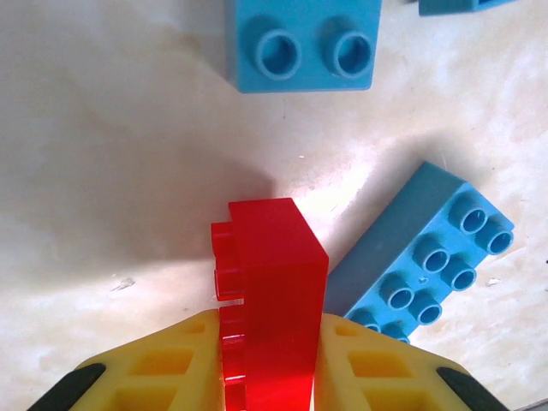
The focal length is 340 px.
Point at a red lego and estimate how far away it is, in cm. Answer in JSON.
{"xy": [271, 260], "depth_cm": 7.2}
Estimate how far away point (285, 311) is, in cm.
7.6
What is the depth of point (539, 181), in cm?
13.0
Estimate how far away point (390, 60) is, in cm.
9.6
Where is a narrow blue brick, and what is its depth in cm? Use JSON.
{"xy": [419, 254], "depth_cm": 10.3}
